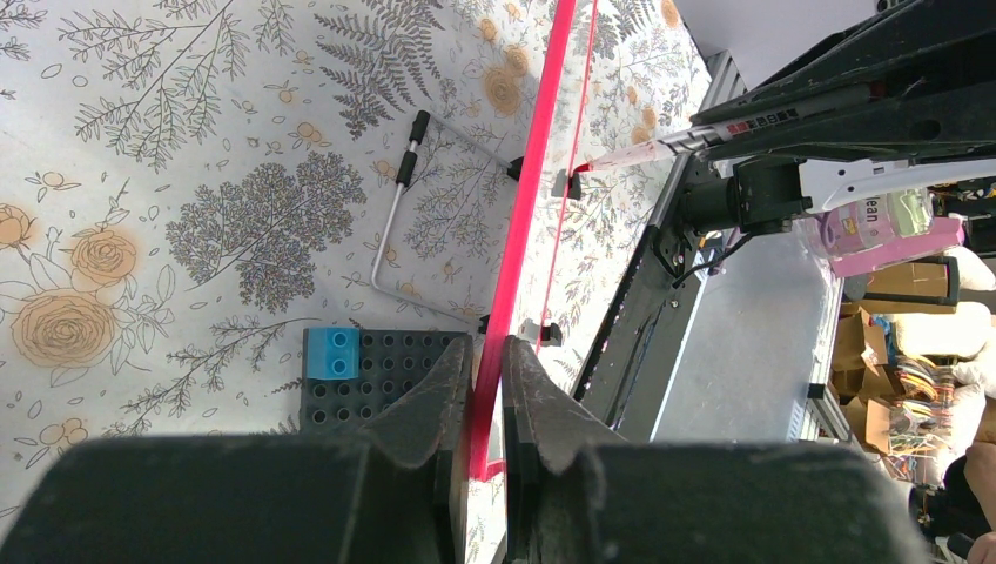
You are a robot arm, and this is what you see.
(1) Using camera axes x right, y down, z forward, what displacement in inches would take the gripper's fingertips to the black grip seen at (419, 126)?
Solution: (-2.4, -5.7, 9.7)
